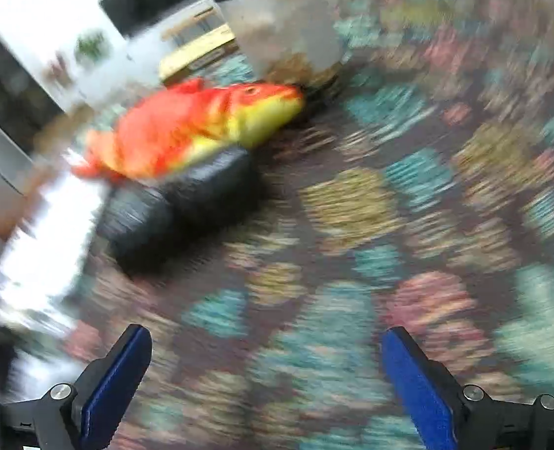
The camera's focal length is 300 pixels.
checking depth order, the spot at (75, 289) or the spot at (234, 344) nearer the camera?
the spot at (234, 344)
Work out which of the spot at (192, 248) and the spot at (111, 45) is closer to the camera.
the spot at (192, 248)
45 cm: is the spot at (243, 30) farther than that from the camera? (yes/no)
no
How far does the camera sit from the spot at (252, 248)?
18.0 cm
